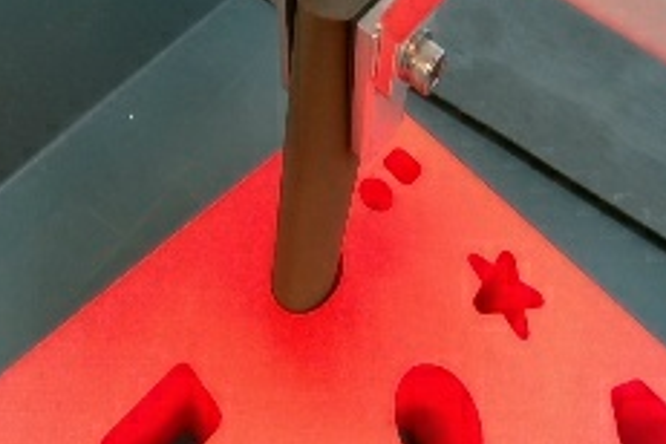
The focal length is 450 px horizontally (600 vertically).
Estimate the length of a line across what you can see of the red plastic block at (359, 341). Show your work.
Actual span ≈ 25.8 cm
Edges: (44, 341), (653, 341)
Span in the image = 653 − 44 = 609 px
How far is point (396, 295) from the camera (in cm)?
19.7
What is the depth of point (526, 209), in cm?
31.9
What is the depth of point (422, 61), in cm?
11.1
